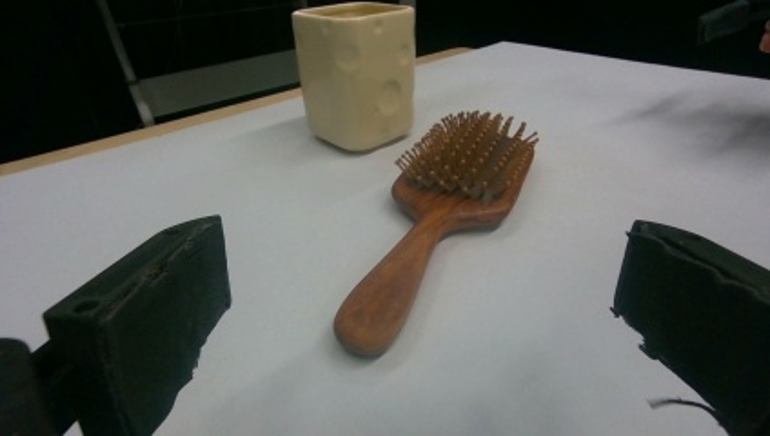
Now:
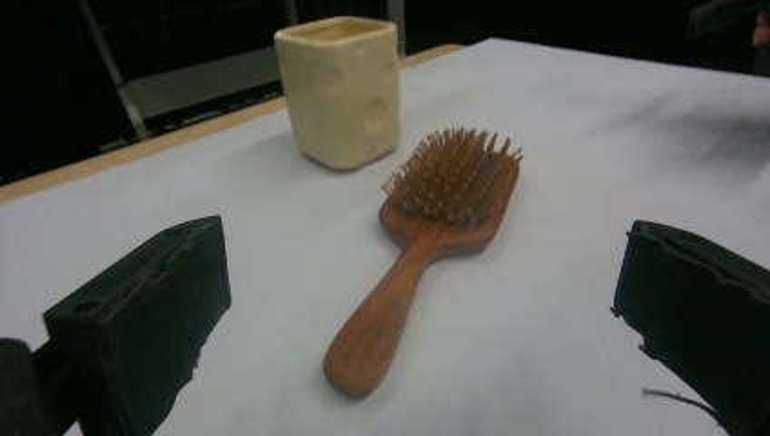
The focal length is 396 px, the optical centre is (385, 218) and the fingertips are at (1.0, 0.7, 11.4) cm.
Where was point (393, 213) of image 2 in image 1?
[406, 188]
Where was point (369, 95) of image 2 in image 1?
[384, 75]
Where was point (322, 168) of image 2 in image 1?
[334, 149]
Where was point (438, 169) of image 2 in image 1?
[454, 144]
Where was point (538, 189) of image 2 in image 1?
[552, 174]
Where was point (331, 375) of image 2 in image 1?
[342, 332]
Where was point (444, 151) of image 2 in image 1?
[459, 128]
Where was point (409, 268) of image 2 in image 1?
[423, 236]
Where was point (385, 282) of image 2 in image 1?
[399, 248]
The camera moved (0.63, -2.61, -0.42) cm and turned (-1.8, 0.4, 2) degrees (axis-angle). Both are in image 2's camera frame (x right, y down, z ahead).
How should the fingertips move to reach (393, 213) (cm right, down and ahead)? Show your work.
In image 1: (406, 188)
Lens distortion: small
Corrected for the turn = (406, 188) rotated by (1.8, -0.4, -2) degrees = (402, 175)
Parallax in y = 175 - 213 = -38 px
Pixels from centre = 175 - 218 = -43 px
Depth = (focal length * move down - pixels from centre * move ahead) / parallax = (396 * (-2.61) - (-43) * (-0.42)) / (-38) = (-1033.56 - 18.06) / (-38) = -1051.62 / (-38) = 27.7 cm
Right of the camera = (x - centre x) * depth / focal length = (393 - 385) * 27.7 / 396 = 0.6 cm
Down from the camera = (y - centre y) * depth / focal length = (213 - 218) * 27.7 / 396 = -0.3 cm
Offset = (right, down, depth) - fingertips = (0.6, -0.3, 27.7) - (1.0, 0.7, 11.4) = (-0.4, -1.0, 16.3) cm
Between the fingers? no
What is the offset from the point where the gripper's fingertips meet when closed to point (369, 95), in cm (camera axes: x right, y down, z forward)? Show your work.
In image 1: (384, 75)
Lens distortion: small
Corrected for the turn = (384, 75) rotated by (1.8, -0.4, -2) degrees = (376, 61)
Parallax in y = 61 - 95 = -34 px
Pixels from centre = 61 - 218 = -157 px
Depth = (focal length * move down - pixels from centre * move ahead) / parallax = (396 * (-2.61) - (-157) * (-0.42)) / (-34) = (-1033.56 - 65.94) / (-34) = -1099.5 / (-34) = 32.3 cm
Right of the camera = (x - centre x) * depth / focal length = (369 - 385) * 32.3 / 396 = -1.3 cm
Down from the camera = (y - centre y) * depth / focal length = (95 - 218) * 32.3 / 396 = -10.0 cm
Offset = (right, down, depth) - fingertips = (-1.3, -10.0, 32.3) - (1.0, 0.7, 11.4) = (-2.3, -10.7, 20.9) cm
Between the fingers? no
